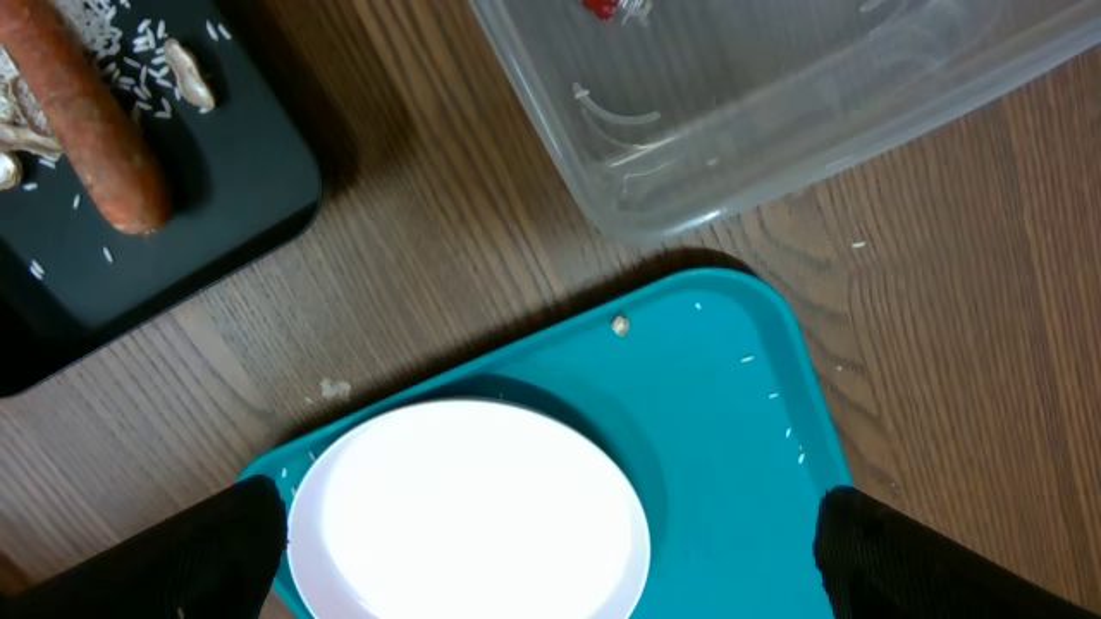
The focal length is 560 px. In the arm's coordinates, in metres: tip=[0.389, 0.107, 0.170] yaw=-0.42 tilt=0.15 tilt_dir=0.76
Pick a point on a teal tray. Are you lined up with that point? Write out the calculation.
Teal tray: at (690, 394)
Spot straight below the gripper: (531, 265)
Error right in the image ≈ 0.080 m
Error up in the image ≈ -0.067 m
Image right, in the arm's axes = (cos(yaw), sin(yaw)) = (cos(-0.42), sin(-0.42)) = (0.913, -0.408)
Image up, in the arm's axes = (-sin(yaw), cos(yaw)) = (0.408, 0.913)
Move = error right × image right + error up × image up = 0.080 × (0.913, -0.408) + (-0.067) × (0.408, 0.913) = (0.046, -0.094) m
Goal = tip + move = (0.389, 0.107) + (0.046, -0.094) = (0.435, 0.013) m
Distance to move = √(0.046² + (-0.094)²) = 0.105 m
Lined up (within 0.02 m)? 0.105 ≥ 0.02, so no
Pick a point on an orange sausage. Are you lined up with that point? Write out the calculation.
Orange sausage: at (116, 165)
Spot straight below the gripper: (531, 265)
Error right in the image ≈ -0.163 m
Error up in the image ≈ 0.047 m
Image right, in the arm's axes = (cos(yaw), sin(yaw)) = (cos(-0.42), sin(-0.42)) = (0.913, -0.408)
Image up, in the arm's axes = (-sin(yaw), cos(yaw)) = (0.408, 0.913)
Move = error right × image right + error up × image up = -0.163 × (0.913, -0.408) + 0.047 × (0.408, 0.913) = (-0.130, 0.109) m
Goal = tip + move = (0.389, 0.107) + (-0.130, 0.109) = (0.259, 0.216) m
Distance to move = √((-0.130)² + 0.109²) = 0.170 m
Lined up (within 0.02 m)? 0.170 ≥ 0.02, so no
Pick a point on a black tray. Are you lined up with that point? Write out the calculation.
Black tray: at (234, 155)
Spot straight below the gripper: (531, 265)
Error right in the image ≈ -0.129 m
Error up in the image ≈ 0.050 m
Image right, in the arm's axes = (cos(yaw), sin(yaw)) = (cos(-0.42), sin(-0.42)) = (0.913, -0.408)
Image up, in the arm's axes = (-sin(yaw), cos(yaw)) = (0.408, 0.913)
Move = error right × image right + error up × image up = -0.129 × (0.913, -0.408) + 0.050 × (0.408, 0.913) = (-0.097, 0.098) m
Goal = tip + move = (0.389, 0.107) + (-0.097, 0.098) = (0.292, 0.205) m
Distance to move = √((-0.097)² + 0.098²) = 0.138 m
Lined up (within 0.02 m)? 0.138 ≥ 0.02, so no
